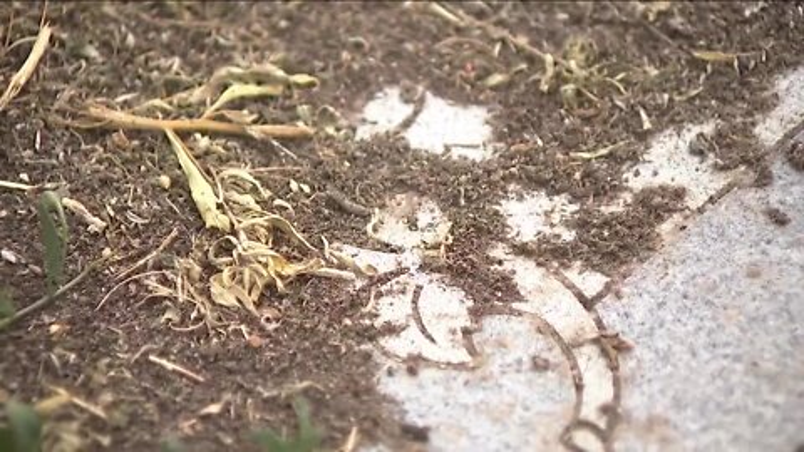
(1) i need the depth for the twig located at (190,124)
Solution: Somewhere near 757 mm.
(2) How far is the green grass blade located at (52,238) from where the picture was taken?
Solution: Around 667 mm.
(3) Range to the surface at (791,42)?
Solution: The surface at (791,42) sits about 788 mm away.
